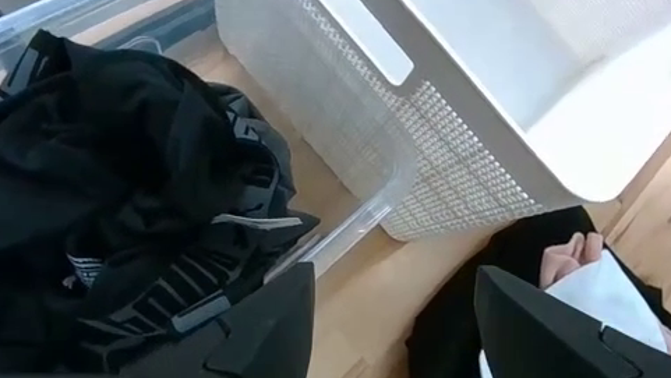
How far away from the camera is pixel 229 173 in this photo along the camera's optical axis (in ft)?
0.81

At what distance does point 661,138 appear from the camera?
215mm

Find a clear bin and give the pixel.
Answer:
(368, 212)

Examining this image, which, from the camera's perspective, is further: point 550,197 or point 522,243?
point 522,243

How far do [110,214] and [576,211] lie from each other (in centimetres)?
39.4

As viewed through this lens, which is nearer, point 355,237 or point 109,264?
point 109,264

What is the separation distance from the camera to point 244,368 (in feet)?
0.20

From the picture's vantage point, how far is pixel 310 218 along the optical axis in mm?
297

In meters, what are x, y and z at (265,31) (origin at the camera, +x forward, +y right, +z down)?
(0.326, -0.049, -0.110)

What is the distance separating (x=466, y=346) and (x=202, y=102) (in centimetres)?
26.2

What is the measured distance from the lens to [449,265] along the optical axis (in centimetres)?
40.8

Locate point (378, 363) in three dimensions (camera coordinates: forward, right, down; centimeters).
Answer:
(36.6, 3.6, 14.5)

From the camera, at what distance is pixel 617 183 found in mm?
199

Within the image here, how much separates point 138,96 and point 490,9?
1.410 ft

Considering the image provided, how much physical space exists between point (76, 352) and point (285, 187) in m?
0.14

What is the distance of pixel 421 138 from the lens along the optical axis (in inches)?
10.12

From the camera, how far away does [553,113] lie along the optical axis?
465mm
